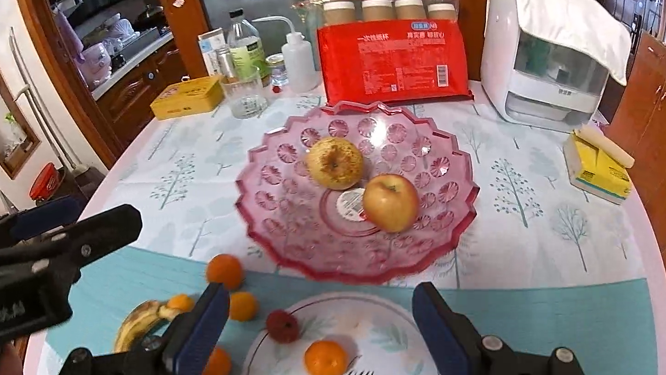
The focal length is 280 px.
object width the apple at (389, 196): 61 millimeters
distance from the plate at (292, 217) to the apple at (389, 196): 118 millimeters
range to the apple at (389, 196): 286 millimeters
